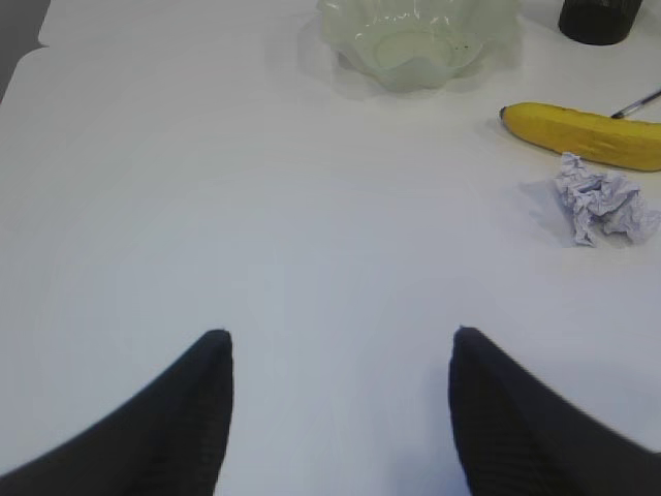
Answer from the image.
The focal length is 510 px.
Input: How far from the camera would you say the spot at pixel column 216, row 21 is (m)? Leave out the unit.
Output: 0.658
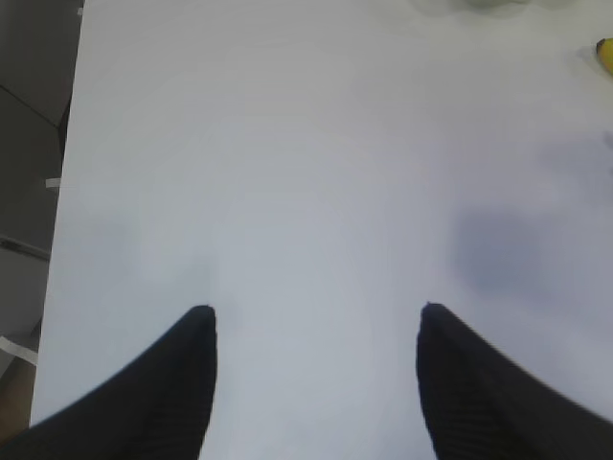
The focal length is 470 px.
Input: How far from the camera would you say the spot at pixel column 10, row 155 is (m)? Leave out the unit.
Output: 1.121
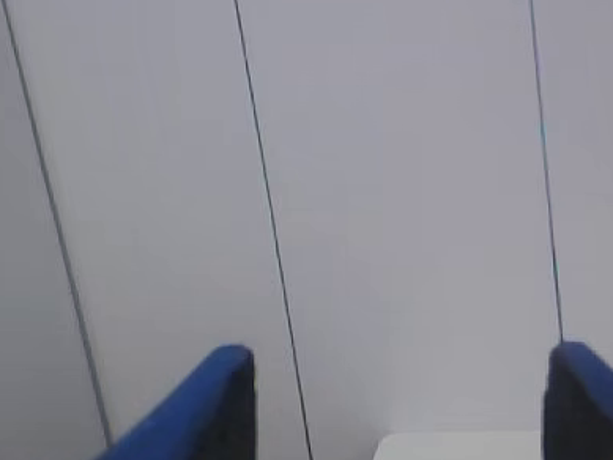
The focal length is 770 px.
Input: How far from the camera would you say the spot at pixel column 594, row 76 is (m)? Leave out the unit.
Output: 0.974
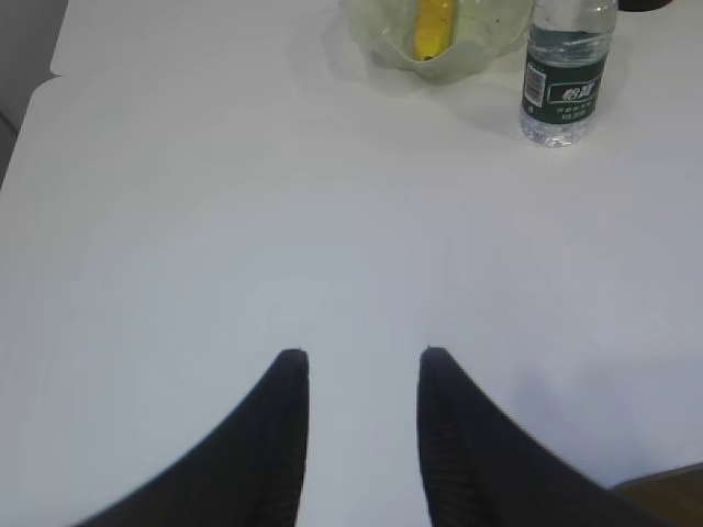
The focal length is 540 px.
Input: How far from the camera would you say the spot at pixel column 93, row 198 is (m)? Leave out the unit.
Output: 0.522
